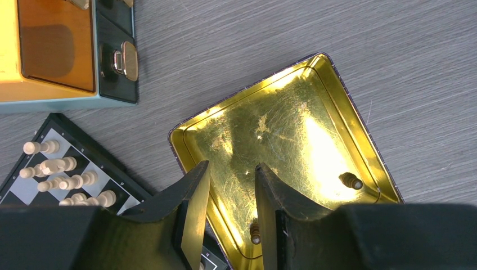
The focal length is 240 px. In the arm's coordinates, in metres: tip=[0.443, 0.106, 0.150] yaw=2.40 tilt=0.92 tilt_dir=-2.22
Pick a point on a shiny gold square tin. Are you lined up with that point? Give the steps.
Shiny gold square tin: at (287, 124)
Going straight down, the gripper lands at: (246, 158)
Offset right in the picture: about 0.046 m
Offset up in the picture: about 0.038 m
Picture right, in the arm's axes = (cos(yaw), sin(yaw)) = (cos(2.40), sin(2.40)) = (-0.737, 0.675)
Picture up, in the arm's axes = (-sin(yaw), cos(yaw)) = (-0.675, -0.737)
Move = offset right * picture right + offset up * picture up = 0.046 * (-0.737, 0.675) + 0.038 * (-0.675, -0.737) = (-0.060, 0.003) m
New position = tip + move = (0.443, 0.106) + (-0.060, 0.003) = (0.383, 0.109) m
Length of the move = sqrt((-0.060)^2 + 0.003^2) = 0.060 m
Lined up (within 0.02 m)? 0.060 >= 0.02, so no
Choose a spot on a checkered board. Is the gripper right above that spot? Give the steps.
Checkered board: at (78, 146)
Going straight down, the gripper lands at: (246, 158)
Offset right in the picture: about -0.197 m
Offset up in the picture: about 0.014 m
Picture right, in the arm's axes = (cos(yaw), sin(yaw)) = (cos(2.40), sin(2.40)) = (-0.737, 0.675)
Picture up, in the arm's axes = (-sin(yaw), cos(yaw)) = (-0.675, -0.737)
Move = offset right * picture right + offset up * picture up = -0.197 * (-0.737, 0.675) + 0.014 * (-0.675, -0.737) = (0.136, -0.143) m
New position = tip + move = (0.443, 0.106) + (0.136, -0.143) = (0.579, -0.037) m
Length of the move = sqrt(0.136^2 + (-0.143)^2) = 0.197 m
Lined up (within 0.02 m)? 0.197 >= 0.02, so no
